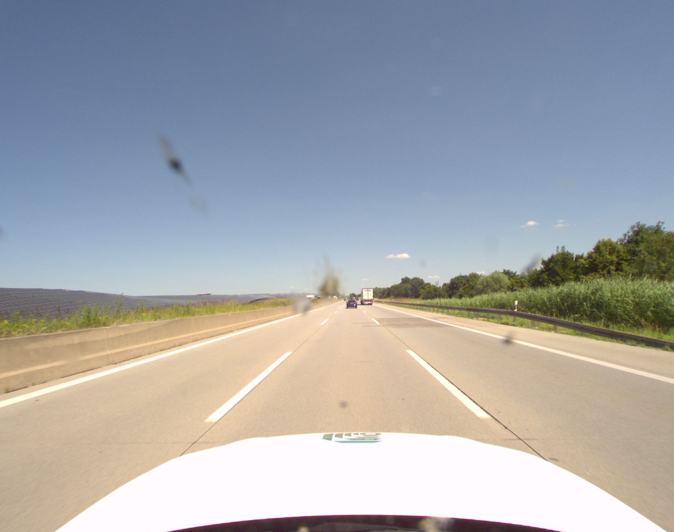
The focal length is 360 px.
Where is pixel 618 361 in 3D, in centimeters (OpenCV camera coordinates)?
(649, 217, 794)

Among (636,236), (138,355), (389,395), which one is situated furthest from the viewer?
(636,236)

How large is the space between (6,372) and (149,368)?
2420mm

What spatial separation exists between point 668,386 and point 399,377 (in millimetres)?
4391

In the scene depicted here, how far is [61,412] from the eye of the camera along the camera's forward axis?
4.97 m

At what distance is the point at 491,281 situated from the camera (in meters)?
75.2

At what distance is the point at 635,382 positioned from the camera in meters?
5.92

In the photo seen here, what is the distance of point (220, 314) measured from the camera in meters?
17.0

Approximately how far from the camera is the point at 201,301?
1909 centimetres

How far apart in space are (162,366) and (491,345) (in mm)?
9405

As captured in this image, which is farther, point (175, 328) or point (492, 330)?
point (492, 330)

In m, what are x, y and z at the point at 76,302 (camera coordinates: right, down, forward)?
(-7.54, 1.07, 10.62)

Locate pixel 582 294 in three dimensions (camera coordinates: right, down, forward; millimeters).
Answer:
(13636, 1570, 19487)

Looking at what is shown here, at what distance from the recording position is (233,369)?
7898 mm

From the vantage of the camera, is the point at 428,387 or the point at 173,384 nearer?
the point at 428,387

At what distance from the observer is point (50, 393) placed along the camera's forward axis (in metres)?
6.10

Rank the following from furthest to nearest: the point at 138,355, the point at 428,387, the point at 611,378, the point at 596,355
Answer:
the point at 138,355
the point at 596,355
the point at 611,378
the point at 428,387

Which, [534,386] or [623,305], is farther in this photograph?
[623,305]

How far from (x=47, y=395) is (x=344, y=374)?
508cm

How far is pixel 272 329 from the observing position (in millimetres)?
18796

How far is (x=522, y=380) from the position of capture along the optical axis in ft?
20.4

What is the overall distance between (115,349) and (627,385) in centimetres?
1117

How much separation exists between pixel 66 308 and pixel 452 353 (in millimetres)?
10843
